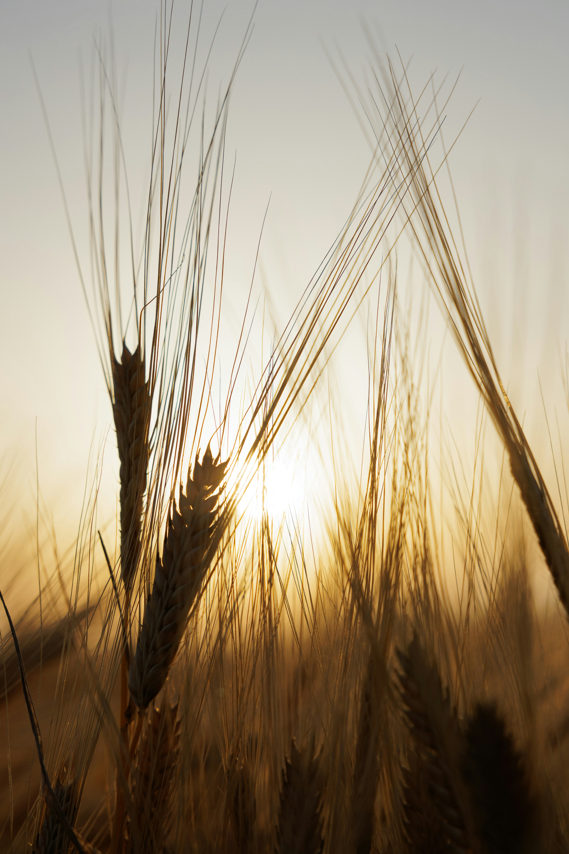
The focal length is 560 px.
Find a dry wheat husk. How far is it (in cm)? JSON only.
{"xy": [177, 579], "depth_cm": 13.4}
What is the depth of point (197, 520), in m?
0.135
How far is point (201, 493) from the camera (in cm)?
13.6
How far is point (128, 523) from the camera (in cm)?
14.8
